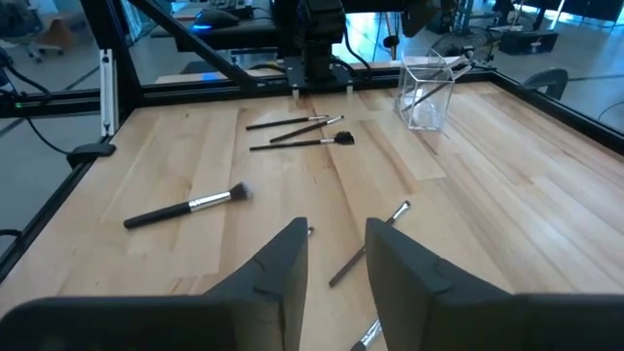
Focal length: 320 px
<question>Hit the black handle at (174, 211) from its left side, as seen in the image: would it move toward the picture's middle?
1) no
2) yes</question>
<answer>2</answer>
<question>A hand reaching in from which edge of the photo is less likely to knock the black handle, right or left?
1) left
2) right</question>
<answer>2</answer>
